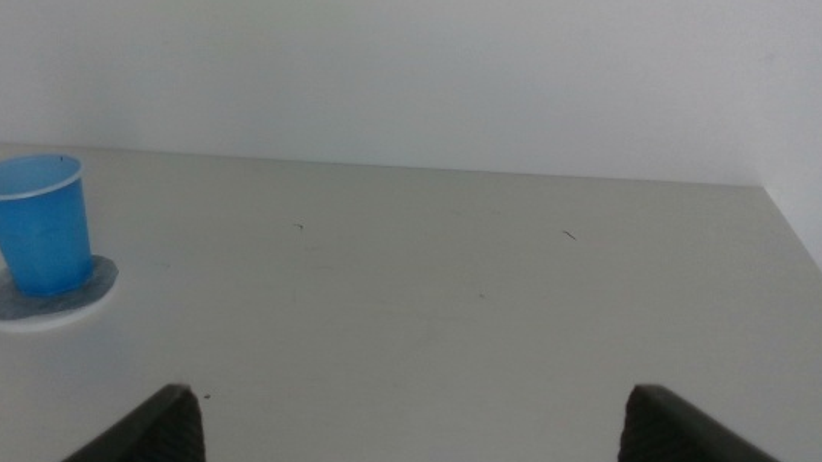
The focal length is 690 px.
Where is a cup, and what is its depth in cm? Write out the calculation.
Pixel: (25, 188)
Edge pixels: (20, 158), (35, 296)
Size in the image = sqrt((35 - 20)^2 + (296 - 158)^2) = 139 px
True size: about 8.8 cm
Distance from the camera = focal length * true size / size in the image = 690 * 8.8 / 139 = 43.7 cm
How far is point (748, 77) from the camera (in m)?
0.569
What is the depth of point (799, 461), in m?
0.327
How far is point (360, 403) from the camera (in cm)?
36.4
